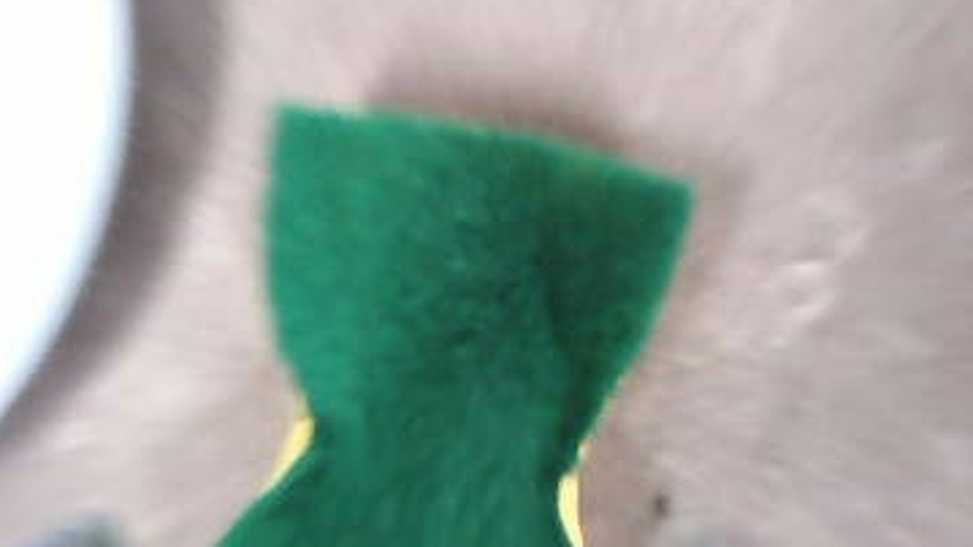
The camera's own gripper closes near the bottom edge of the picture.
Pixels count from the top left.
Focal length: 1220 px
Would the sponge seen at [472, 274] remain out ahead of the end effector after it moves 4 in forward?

no

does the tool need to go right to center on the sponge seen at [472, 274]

yes

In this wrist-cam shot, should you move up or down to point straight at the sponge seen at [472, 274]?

up

